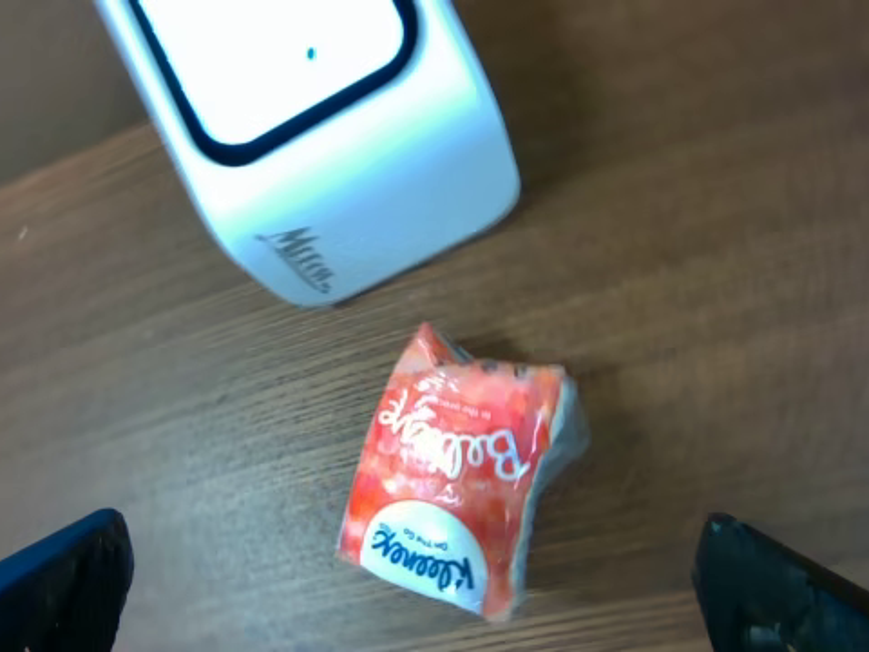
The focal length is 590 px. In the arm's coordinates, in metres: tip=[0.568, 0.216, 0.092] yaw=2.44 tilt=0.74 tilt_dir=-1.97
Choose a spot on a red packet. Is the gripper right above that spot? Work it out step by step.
Red packet: pixel (477, 433)
Spot straight below the gripper: (473, 520)
Offset right in the picture ≈ 0.001 m
Offset up in the picture ≈ 0.022 m
Picture right, in the arm's axes = (cos(yaw), sin(yaw)) = (cos(2.44), sin(2.44)) = (-0.764, 0.645)
Picture up, in the arm's axes = (-sin(yaw), cos(yaw)) = (-0.645, -0.764)
Move = offset right × picture right + offset up × picture up = 0.001 × (-0.764, 0.645) + 0.022 × (-0.645, -0.764) = (-0.015, -0.016) m
Target = tip + move = (0.568, 0.216) + (-0.015, -0.016) = (0.553, 0.200) m
Distance to move = √((-0.015)² + (-0.016)²) = 0.022 m
Lined up (within 0.02 m)? 0.022 ≥ 0.02, so no
